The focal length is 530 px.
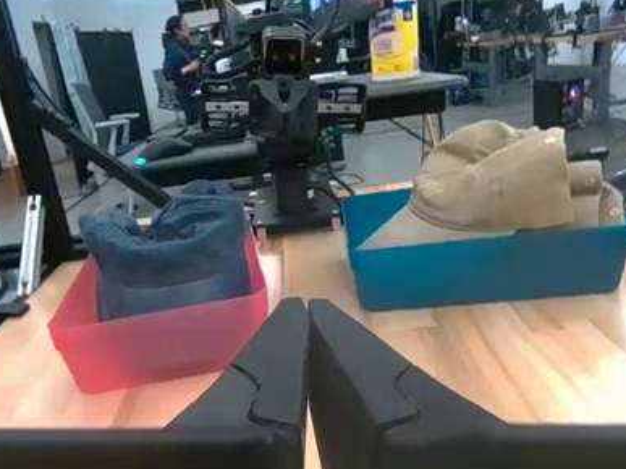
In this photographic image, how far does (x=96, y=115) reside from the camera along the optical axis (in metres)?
4.198

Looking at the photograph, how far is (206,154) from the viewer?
43.59 inches

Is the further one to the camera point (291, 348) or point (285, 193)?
point (285, 193)

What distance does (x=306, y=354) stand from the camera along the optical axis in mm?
79

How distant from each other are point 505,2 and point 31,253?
5354 millimetres

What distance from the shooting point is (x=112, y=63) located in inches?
174.50

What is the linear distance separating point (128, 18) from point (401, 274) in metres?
5.094

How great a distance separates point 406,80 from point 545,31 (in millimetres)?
4426

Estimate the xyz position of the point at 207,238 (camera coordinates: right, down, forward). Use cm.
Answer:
(-9.9, 0.4, 48.0)

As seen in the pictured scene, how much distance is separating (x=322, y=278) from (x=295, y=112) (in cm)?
18.8

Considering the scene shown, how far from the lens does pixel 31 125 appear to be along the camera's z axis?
2.261 feet

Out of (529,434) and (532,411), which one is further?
(532,411)

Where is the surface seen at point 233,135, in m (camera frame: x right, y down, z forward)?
(-0.185, -0.229, 1.193)

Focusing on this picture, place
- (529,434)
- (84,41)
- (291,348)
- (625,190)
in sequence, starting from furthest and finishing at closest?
(84,41)
(625,190)
(291,348)
(529,434)

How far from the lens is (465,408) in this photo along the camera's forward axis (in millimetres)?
65

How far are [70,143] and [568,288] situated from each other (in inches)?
25.04

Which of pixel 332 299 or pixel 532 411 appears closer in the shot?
pixel 532 411

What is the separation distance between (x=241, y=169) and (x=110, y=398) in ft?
2.436

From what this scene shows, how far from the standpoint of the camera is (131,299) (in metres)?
0.465

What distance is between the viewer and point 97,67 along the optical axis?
14.287 ft

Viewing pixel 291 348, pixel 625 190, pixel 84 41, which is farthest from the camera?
pixel 84 41

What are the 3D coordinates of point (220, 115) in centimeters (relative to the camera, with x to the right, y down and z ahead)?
(-10.6, -13.6, 59.1)

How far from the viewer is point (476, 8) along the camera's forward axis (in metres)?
5.152
